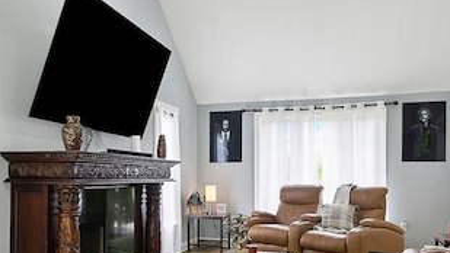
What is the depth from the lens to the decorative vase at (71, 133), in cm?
340.0
